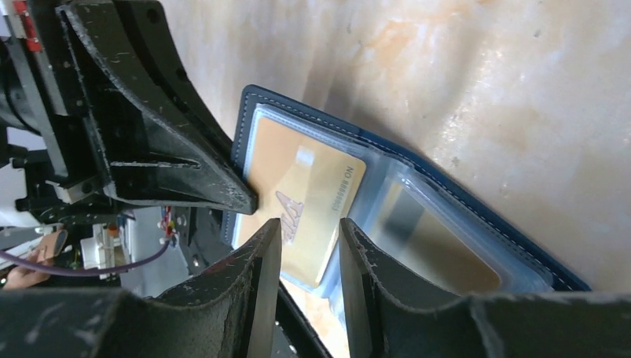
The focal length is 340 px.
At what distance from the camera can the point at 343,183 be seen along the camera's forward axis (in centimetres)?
14.2

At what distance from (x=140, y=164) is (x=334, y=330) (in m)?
0.146

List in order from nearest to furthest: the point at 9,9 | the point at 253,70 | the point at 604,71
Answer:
the point at 604,71, the point at 9,9, the point at 253,70

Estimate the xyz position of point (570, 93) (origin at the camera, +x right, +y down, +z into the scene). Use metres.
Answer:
(0.074, -0.025, 0.097)

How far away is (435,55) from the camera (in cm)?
13.0

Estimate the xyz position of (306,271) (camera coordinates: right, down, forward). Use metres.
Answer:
(-0.005, 0.046, 0.169)

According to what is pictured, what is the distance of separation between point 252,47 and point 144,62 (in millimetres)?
94

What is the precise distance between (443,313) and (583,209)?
0.280ft

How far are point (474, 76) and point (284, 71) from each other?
0.424 feet

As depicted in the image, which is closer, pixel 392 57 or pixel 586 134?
pixel 586 134

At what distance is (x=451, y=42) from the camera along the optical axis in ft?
0.409

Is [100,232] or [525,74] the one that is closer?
[525,74]

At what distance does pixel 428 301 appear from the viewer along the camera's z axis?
6.6 centimetres

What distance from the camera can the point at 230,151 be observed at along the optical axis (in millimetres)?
177

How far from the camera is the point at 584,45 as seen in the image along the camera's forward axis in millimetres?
93

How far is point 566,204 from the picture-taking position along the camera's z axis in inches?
3.95

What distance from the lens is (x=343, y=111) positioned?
0.176 m

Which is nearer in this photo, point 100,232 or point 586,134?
point 586,134

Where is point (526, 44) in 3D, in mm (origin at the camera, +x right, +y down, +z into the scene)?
(66, -42, 104)

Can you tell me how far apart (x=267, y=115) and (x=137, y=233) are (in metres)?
0.707

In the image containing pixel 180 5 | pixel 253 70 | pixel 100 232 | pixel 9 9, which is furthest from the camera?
pixel 100 232

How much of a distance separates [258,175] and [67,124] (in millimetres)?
103

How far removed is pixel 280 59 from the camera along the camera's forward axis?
21.9 cm
